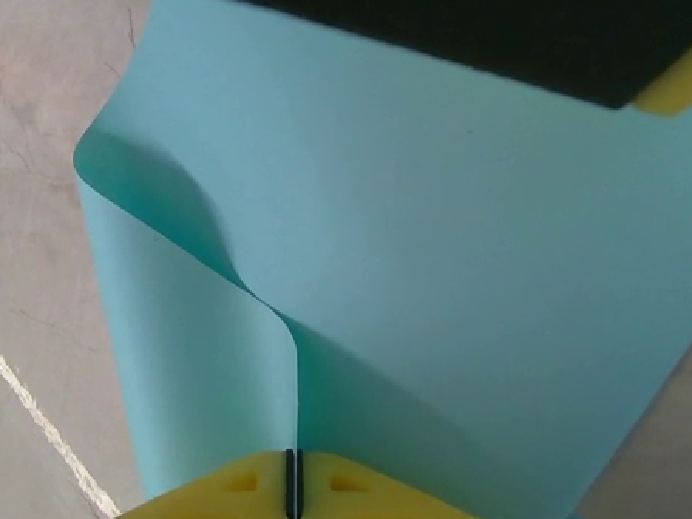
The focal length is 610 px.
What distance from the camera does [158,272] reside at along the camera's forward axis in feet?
0.334

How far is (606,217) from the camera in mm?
79

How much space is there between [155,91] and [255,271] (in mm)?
36

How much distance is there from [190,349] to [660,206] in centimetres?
7.2

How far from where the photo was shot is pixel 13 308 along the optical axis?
0.381 feet

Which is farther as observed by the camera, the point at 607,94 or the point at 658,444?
the point at 658,444

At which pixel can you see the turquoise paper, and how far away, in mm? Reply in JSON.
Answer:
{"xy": [419, 227], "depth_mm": 87}

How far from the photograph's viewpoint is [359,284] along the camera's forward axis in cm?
9.0

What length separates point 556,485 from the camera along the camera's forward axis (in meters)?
0.082

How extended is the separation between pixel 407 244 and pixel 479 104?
0.85 inches

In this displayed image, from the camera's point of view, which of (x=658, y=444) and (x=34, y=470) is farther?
(x=34, y=470)

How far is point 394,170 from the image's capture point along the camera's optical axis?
8.8 centimetres

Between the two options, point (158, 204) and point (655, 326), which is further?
point (158, 204)

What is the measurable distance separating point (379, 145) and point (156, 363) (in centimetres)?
5.3

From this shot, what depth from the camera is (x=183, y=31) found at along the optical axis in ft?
0.327

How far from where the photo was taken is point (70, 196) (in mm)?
110

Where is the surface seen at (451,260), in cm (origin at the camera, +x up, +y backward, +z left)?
(0.0, -8.6, -1.4)

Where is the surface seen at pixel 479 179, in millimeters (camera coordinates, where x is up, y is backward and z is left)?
(11, -84, -18)
